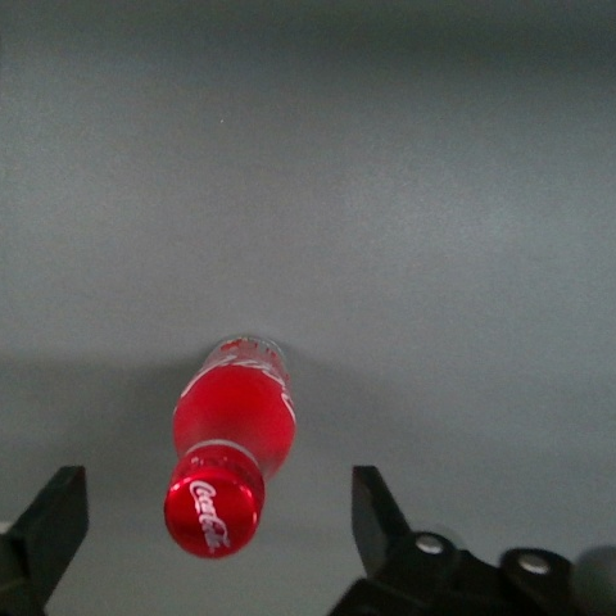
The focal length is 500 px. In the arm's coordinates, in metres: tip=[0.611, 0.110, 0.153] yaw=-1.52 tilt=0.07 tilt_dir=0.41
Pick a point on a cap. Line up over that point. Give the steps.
Cap: pixel (214, 501)
Where the gripper would land: (213, 478)
Error right in the picture ≈ 0.003 m
Error up in the picture ≈ 0.003 m
Picture right, in the arm's axes = (cos(yaw), sin(yaw)) = (cos(-1.52), sin(-1.52)) = (0.051, -0.999)
Picture up, in the arm's axes = (-sin(yaw), cos(yaw)) = (0.999, 0.051)
Move = error right · picture right + error up · picture up = 0.003 · (0.051, -0.999) + 0.003 · (0.999, 0.051) = (0.003, -0.003) m
Goal = tip + move = (0.611, 0.110) + (0.003, -0.003) = (0.614, 0.107) m
Length of the move = √(0.003² + (-0.003)²) = 0.004 m
Lined up before the move (within 0.02 m)? 0.004 < 0.02, so yes
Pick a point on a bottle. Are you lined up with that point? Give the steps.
Bottle: pixel (234, 417)
Where the gripper would land: (213, 478)
Error right in the picture ≈ 0.006 m
Error up in the picture ≈ 0.013 m
Picture right, in the arm's axes = (cos(yaw), sin(yaw)) = (cos(-1.52), sin(-1.52)) = (0.051, -0.999)
Picture up, in the arm's axes = (-sin(yaw), cos(yaw)) = (0.999, 0.051)
Move = error right · picture right + error up · picture up = 0.006 · (0.051, -0.999) + 0.013 · (0.999, 0.051) = (0.013, -0.005) m
Goal = tip + move = (0.611, 0.110) + (0.013, -0.005) = (0.624, 0.105) m
Length of the move = √(0.013² + (-0.005)²) = 0.014 m
Lined up (within 0.02 m)? 0.014 < 0.02, so yes
